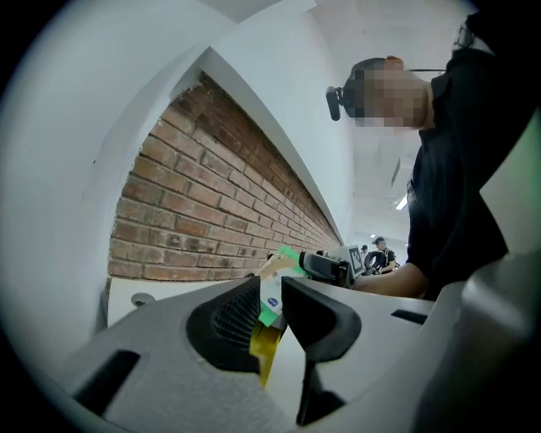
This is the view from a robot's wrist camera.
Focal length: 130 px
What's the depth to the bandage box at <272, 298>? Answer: approximately 6.9 inches
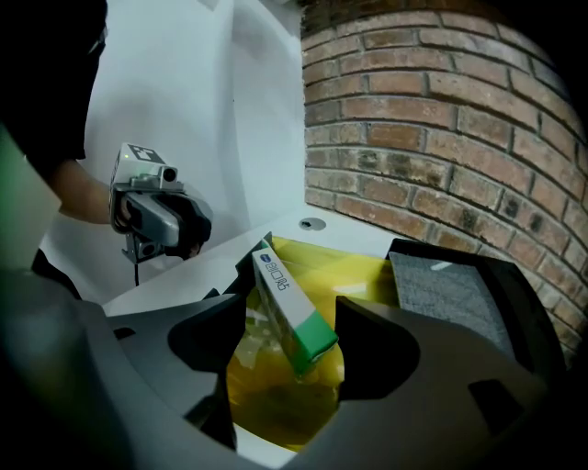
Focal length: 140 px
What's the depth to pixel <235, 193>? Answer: approximately 12.0 inches
